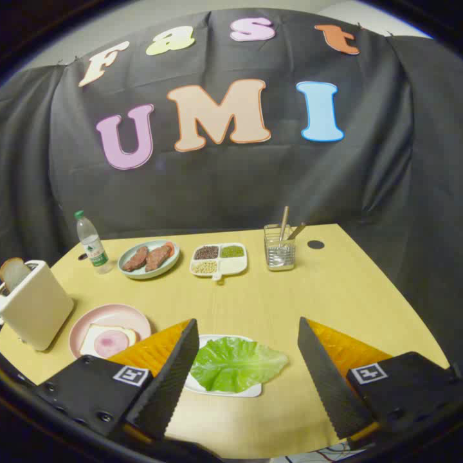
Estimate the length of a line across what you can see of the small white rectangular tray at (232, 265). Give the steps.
Real size ~ 16.6 cm
Edge pixels: (190, 263), (247, 260)
Apparent size = sqrt((247 - 190)**2 + (263 - 260)**2) = 57 px
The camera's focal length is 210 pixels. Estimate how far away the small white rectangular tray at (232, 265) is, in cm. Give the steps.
Depth = focal length * real size / apparent size = 210 * 16.6 / 57 = 61.2 cm
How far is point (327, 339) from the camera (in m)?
0.106
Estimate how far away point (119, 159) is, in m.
0.689
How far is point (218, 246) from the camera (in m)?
0.666
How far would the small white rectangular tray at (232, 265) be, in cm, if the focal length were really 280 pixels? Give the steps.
Depth = focal length * real size / apparent size = 280 * 16.6 / 57 = 81.5 cm
